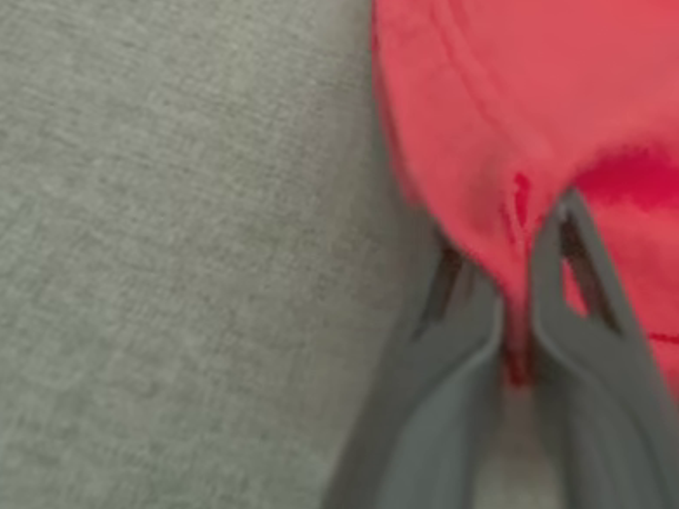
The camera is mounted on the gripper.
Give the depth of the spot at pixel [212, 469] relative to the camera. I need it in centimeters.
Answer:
14.3 cm.
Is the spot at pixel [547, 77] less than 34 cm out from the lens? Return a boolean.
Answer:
True
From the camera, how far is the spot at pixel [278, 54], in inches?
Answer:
7.7 in.
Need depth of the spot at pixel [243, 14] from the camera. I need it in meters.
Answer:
0.201 m.
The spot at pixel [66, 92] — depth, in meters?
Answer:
0.175 m.
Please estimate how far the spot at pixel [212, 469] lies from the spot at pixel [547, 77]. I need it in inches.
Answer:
4.2 in.
